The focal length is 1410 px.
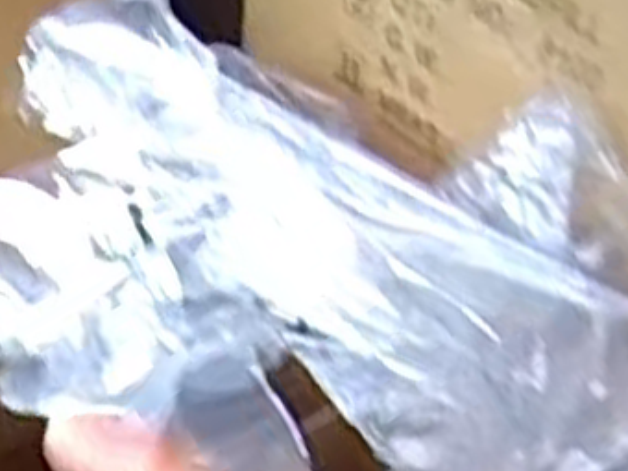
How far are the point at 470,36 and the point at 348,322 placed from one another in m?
0.20

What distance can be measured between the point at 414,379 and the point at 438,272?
2.48 inches

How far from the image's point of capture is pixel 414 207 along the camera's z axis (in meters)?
0.69

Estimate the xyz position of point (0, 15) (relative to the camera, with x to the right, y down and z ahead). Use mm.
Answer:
(-177, -124, 785)

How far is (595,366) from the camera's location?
61.5cm

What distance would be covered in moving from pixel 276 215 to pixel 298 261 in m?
0.03

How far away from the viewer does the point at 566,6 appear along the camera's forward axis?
0.69 m

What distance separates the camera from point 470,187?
27.49 inches

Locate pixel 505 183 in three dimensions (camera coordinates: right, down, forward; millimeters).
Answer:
(93, -25, 688)

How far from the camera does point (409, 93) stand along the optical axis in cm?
80.4

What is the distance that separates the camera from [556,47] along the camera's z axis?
0.71 m

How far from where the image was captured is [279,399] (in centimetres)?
67.3

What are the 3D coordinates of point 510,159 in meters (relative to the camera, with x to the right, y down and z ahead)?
(0.095, -0.037, 0.688)

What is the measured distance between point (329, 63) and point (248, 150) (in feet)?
0.65

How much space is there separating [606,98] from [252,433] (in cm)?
23.8

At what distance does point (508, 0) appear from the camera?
2.374 ft

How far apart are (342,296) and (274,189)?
0.218 ft

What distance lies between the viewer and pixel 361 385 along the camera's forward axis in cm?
61.4
